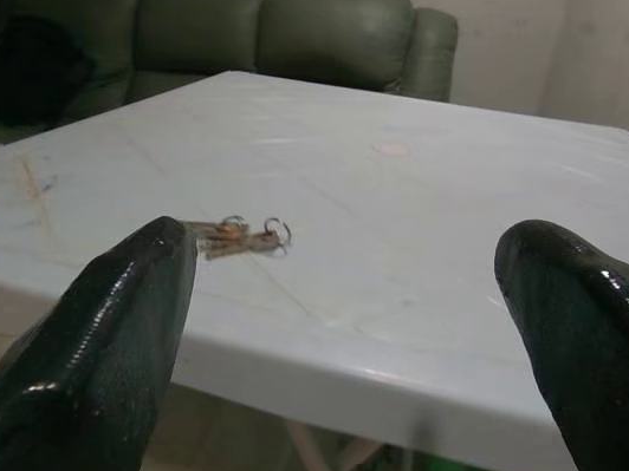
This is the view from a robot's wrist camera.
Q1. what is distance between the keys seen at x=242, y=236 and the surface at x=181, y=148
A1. They're about 226 mm apart.

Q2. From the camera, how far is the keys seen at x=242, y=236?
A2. About 352 mm.

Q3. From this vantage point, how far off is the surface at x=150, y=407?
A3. 76 mm or so.

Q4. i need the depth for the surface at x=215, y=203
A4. The camera is 405 mm from the surface at x=215, y=203.

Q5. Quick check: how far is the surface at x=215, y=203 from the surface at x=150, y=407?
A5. I get 338 mm.

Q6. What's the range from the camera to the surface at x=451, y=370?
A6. The depth is 252 mm.

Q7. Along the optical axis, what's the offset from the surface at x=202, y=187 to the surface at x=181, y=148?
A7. It's 95 mm farther away.

